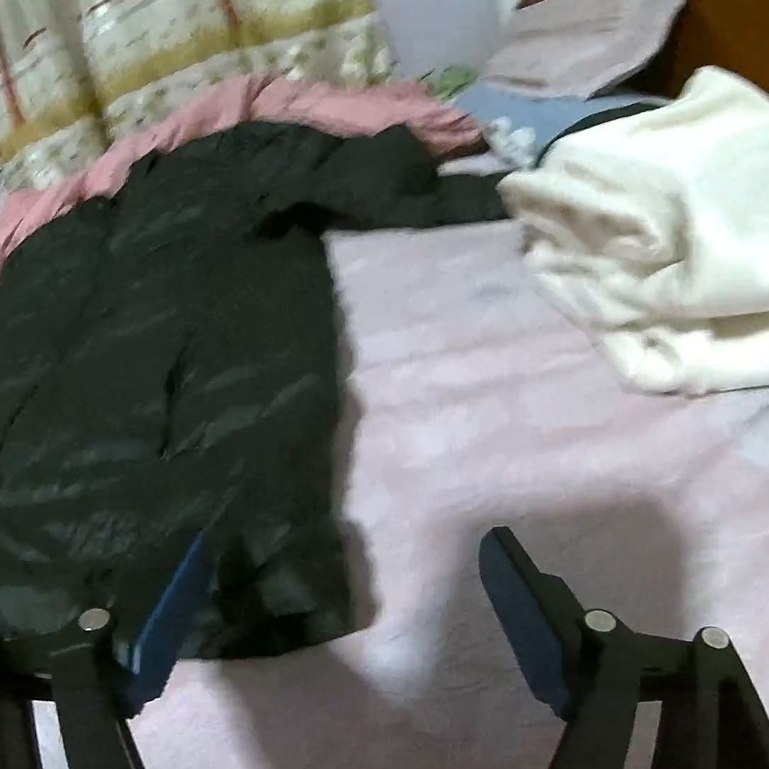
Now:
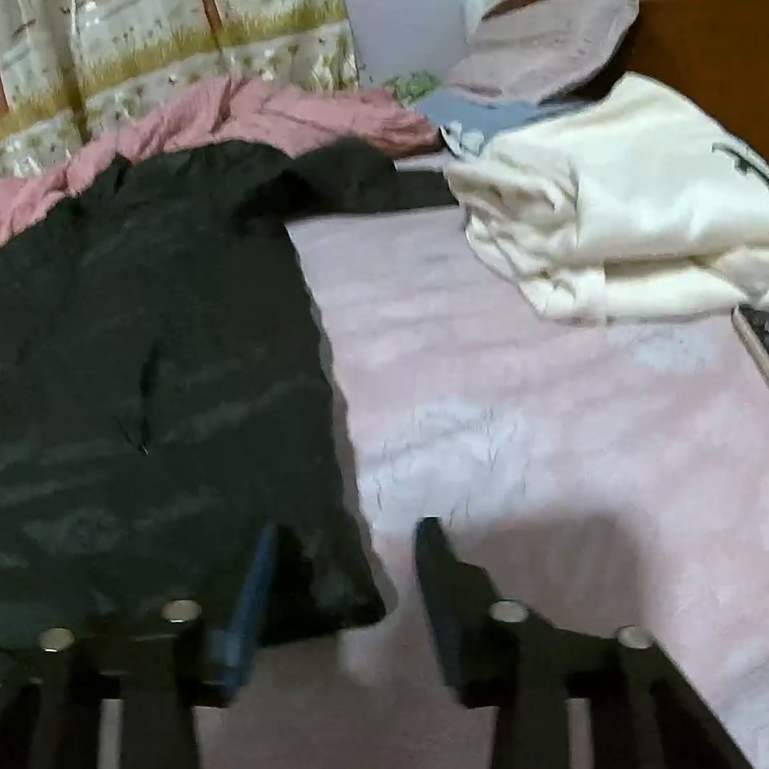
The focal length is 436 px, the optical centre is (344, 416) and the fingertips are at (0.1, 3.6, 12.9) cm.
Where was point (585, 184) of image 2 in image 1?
[694, 218]
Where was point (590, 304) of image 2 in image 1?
[693, 375]
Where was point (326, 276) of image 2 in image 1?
[365, 314]
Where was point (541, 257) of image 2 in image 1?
[632, 306]
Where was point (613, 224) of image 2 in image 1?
[729, 273]
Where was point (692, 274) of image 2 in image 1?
out of view
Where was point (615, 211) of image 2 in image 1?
[730, 255]
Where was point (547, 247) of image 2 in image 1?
[641, 295]
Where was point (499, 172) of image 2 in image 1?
[574, 189]
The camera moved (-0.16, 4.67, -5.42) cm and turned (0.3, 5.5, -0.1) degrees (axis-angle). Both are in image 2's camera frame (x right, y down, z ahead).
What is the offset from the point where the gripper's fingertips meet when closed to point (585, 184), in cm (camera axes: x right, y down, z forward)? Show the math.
In image 1: (694, 218)
Lens distortion: too large to triangulate
Depth ≈ 18.6 cm
Right of the camera ≈ 13.1 cm
Down from the camera ≈ -12.6 cm
From the fingertips = (right, down, depth) - fingertips = (13.1, -12.6, 18.6) - (0.1, 3.6, 12.9) = (13.0, -16.2, 5.7) cm
Would the fingertips close on that exact spot? no
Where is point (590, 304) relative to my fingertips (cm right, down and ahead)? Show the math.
In image 1: (693, 375)
Lens distortion: too large to triangulate
Depth ≈ 21.8 cm
Right of the camera ≈ 14.3 cm
Down from the camera ≈ -6.5 cm
From the fingertips = (right, down, depth) - fingertips = (14.3, -6.5, 21.8) - (0.1, 3.6, 12.9) = (14.2, -10.1, 8.9) cm
Would the fingertips close on that exact spot? no
